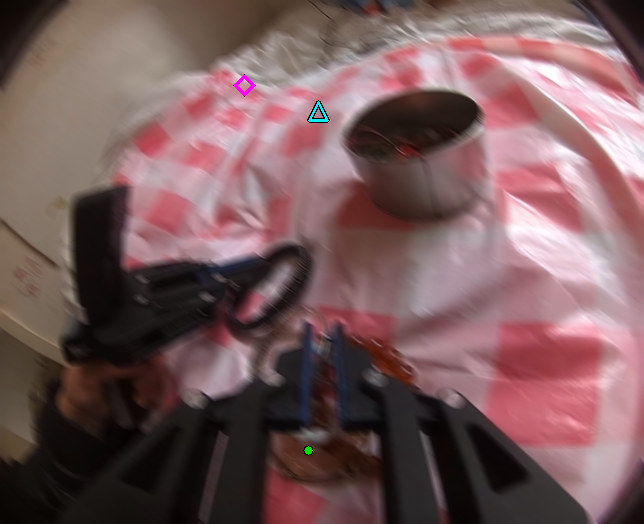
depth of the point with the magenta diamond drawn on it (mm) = 405
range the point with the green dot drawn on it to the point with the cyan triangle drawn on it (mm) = 337
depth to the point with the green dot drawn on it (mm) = 102
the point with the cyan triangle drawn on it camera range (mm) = 268
